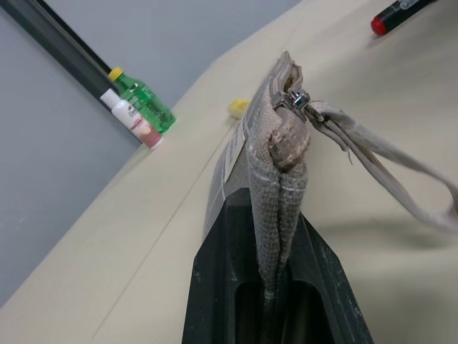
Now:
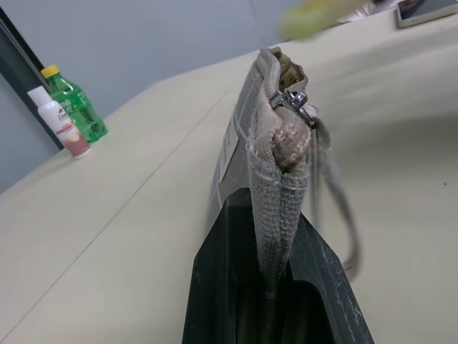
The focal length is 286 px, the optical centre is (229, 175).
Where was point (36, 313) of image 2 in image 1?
[129, 285]
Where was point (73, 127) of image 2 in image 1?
[143, 120]
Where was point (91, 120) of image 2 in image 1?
[159, 110]
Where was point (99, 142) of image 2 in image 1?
[170, 130]
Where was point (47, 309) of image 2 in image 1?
[137, 282]
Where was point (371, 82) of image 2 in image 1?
out of view
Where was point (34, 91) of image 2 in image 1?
[105, 94]
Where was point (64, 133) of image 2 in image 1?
[137, 128]
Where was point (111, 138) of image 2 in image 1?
[180, 124]
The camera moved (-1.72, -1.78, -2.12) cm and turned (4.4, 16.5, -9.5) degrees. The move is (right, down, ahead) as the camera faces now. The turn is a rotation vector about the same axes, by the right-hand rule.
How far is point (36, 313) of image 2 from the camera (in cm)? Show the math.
Match in image 1: (129, 285)
Lens distortion: small
Corrected for the turn = (129, 285) rotated by (-4.4, -16.5, 9.5) degrees = (-7, 304)
Disparity in x = -7 - 36 = -43 px
Pixels from centre = -7 - 229 = -236 px
Depth = (focal length · move right - pixels from centre · move ahead) / disparity = (286 · (-1.72) - (-236) · (-2.12)) / (-43) = (-491.92 - 500.32) / (-43) = -992.24 / (-43) = 23.1 cm
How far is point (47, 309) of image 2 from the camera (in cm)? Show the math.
Match in image 1: (137, 282)
Lens distortion: small
Corrected for the turn = (137, 282) rotated by (-4.4, -16.5, 9.5) degrees = (5, 300)
Disparity in x = 5 - 47 = -42 px
Pixels from centre = 5 - 229 = -224 px
Depth = (focal length · move right - pixels from centre · move ahead) / disparity = (286 · (-1.72) - (-224) · (-2.12)) / (-42) = (-491.92 - 474.88) / (-42) = -966.8 / (-42) = 23.0 cm
